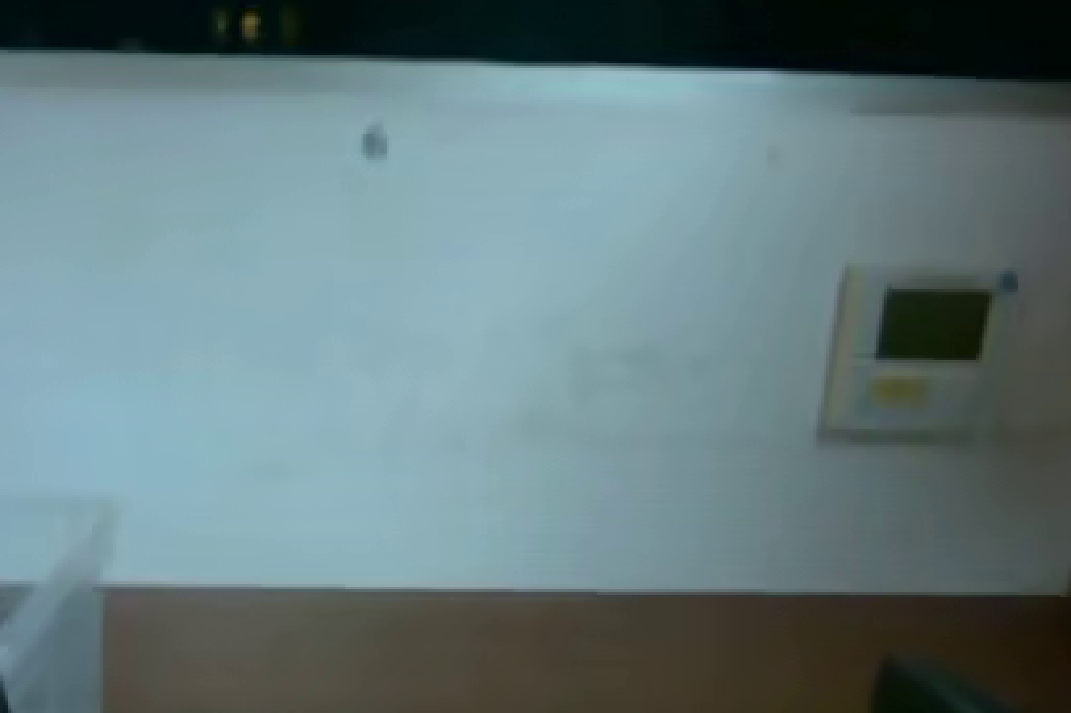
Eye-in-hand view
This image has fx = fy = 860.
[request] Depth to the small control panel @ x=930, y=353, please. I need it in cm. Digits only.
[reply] 60.1
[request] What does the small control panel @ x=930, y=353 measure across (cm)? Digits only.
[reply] 12.3
